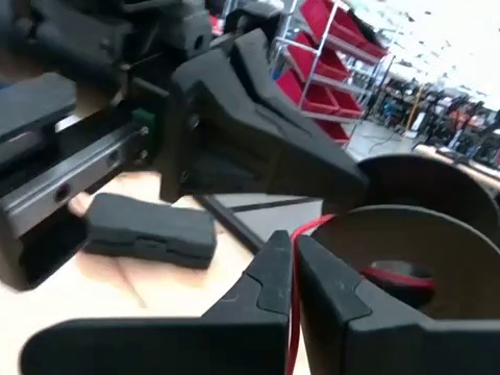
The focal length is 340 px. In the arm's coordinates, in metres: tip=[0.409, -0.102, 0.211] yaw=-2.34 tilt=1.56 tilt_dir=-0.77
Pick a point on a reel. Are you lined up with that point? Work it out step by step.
Reel: pixel (416, 245)
Going straight down, the gripper lands: below the image
Error right in the image ≈ 0.045 m
Error up in the image ≈ 0.012 m
Image right, in the arm's axes = (cos(yaw), sin(yaw)) = (cos(-2.34), sin(-2.34)) = (-0.696, -0.718)
Image up, in the arm's axes = (-sin(yaw), cos(yaw)) = (0.718, -0.696)
Move = error right * image right + error up * image up = 0.045 * (-0.696, -0.718) + 0.012 * (0.718, -0.696) = (-0.023, -0.041) m
New position = tip + move = (0.409, -0.102) + (-0.023, -0.041) = (0.386, -0.143) m
Distance to move = sqrt((-0.023)^2 + (-0.041)^2) = 0.047 m
Lined up (within 0.02 m)? 0.047 >= 0.02, so no
